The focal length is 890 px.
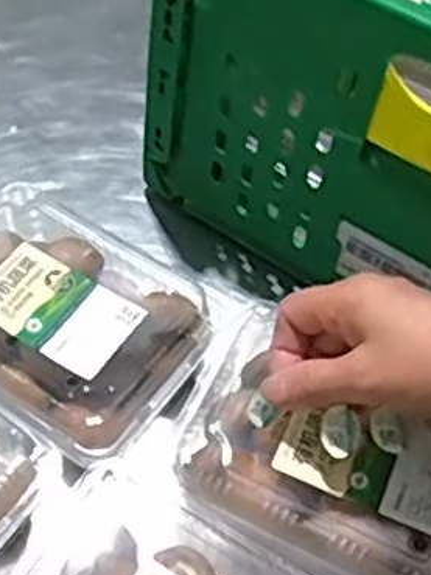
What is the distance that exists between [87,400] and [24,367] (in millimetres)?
40

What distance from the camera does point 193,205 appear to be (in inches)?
24.25

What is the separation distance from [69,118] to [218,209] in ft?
0.530

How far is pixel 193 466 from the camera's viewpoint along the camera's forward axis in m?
0.448

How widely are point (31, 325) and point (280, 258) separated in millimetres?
181

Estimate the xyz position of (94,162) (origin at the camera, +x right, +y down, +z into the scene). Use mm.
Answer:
(-90, -92, 657)

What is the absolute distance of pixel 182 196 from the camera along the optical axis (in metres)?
0.616

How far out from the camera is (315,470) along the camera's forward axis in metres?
0.445

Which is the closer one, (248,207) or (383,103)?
(383,103)

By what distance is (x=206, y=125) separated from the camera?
21.87 inches

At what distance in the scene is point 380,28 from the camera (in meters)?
0.437

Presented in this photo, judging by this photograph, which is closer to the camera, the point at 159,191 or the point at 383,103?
the point at 383,103

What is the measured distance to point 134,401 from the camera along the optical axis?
481mm

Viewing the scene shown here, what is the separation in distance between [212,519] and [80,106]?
368 millimetres

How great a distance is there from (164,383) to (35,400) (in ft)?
0.239

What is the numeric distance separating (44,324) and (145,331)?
2.23 inches

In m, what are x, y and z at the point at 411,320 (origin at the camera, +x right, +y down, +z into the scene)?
(0.083, 0.015, 0.394)

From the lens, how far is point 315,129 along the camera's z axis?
508mm

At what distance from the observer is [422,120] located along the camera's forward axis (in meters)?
0.462

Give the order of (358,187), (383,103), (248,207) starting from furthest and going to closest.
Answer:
(248,207) > (358,187) > (383,103)

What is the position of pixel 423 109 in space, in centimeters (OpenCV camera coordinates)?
(10.0, -8.6, 45.9)

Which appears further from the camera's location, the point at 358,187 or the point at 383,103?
the point at 358,187

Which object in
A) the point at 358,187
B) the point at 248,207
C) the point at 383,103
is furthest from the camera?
the point at 248,207
